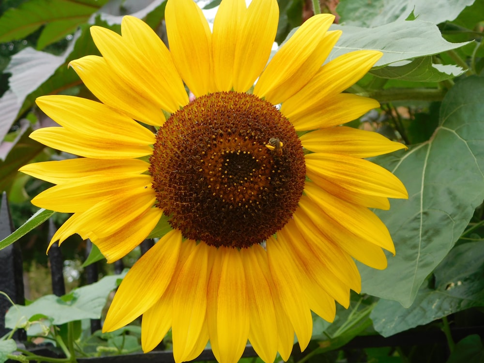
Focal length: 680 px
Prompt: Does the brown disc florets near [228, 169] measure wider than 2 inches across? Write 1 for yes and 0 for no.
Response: 1

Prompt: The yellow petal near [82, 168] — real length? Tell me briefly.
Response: Lengthwise, the yellow petal near [82, 168] comes in at around 3.2 inches.

